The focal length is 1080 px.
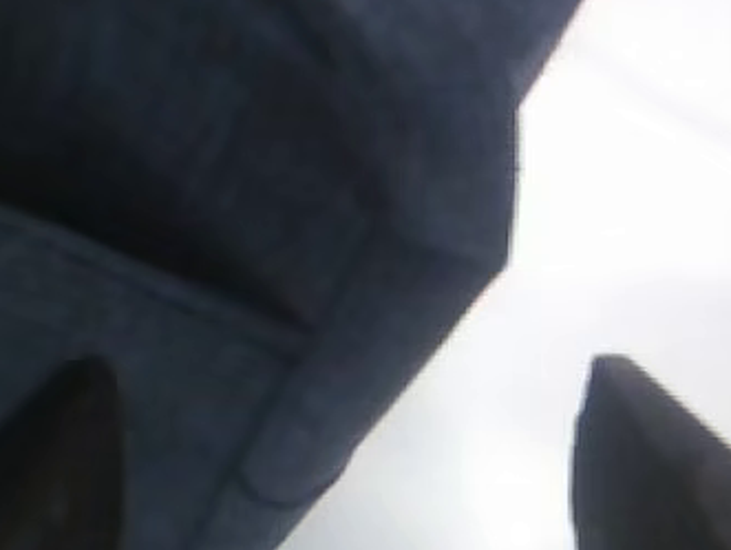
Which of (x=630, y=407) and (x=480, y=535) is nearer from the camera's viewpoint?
(x=630, y=407)

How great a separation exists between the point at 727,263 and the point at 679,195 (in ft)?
0.083

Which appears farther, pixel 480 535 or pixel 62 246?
pixel 480 535

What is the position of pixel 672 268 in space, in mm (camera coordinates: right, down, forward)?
(91, -2, 330)

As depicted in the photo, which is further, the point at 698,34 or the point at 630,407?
the point at 698,34

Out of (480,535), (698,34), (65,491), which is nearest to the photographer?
(65,491)

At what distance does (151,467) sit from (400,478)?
130 millimetres

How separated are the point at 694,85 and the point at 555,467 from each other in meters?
0.156

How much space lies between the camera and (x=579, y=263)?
31.7cm

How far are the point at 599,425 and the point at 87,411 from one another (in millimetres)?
49

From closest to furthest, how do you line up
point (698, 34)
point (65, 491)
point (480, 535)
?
point (65, 491) → point (480, 535) → point (698, 34)

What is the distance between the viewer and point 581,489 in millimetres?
118

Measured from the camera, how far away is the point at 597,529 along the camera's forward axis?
11.3cm

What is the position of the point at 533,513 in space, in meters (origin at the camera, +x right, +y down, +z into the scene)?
(0.041, 0.057, 0.276)

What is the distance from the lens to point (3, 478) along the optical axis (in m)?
0.092

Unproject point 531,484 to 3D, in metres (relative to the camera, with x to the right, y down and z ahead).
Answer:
(0.041, 0.051, 0.279)

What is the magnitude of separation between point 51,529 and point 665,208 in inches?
10.85

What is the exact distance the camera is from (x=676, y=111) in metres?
0.362

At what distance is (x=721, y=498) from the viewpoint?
9.0cm

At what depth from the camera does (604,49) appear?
36.2cm

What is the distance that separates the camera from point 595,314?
1.020 feet

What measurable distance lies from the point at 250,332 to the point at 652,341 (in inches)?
8.29

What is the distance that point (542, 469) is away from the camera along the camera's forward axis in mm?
282
